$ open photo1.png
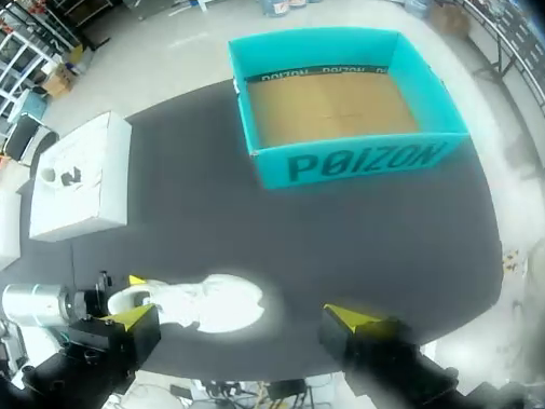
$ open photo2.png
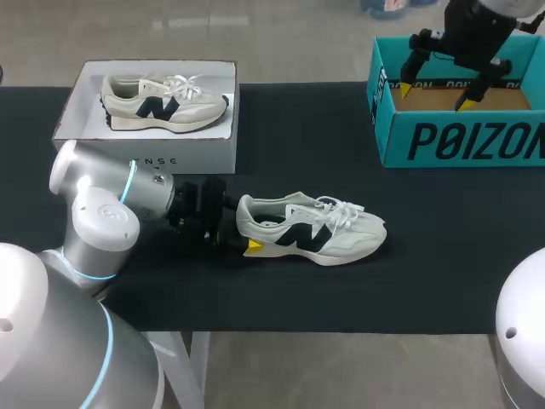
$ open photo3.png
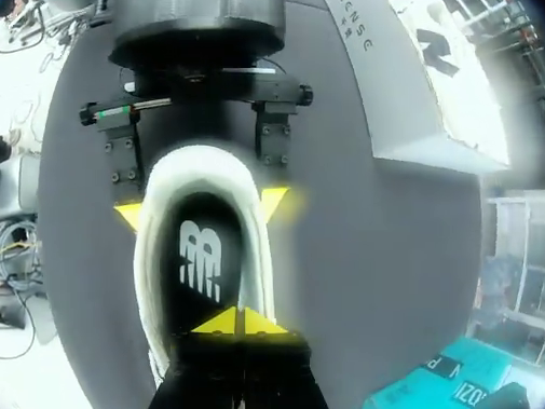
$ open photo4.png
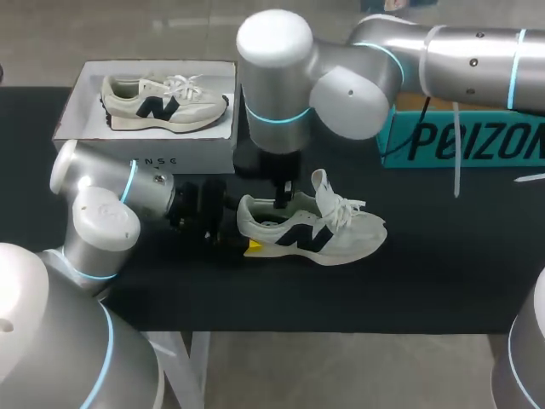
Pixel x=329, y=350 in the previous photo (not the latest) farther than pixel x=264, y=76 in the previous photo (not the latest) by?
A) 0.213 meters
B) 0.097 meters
B
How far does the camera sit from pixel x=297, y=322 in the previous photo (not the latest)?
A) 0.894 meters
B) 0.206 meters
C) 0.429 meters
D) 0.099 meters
B
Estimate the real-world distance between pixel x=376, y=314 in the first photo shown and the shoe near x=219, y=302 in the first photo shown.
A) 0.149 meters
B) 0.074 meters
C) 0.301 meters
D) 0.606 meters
C
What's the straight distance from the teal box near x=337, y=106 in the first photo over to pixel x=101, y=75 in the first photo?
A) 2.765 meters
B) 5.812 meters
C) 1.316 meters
A
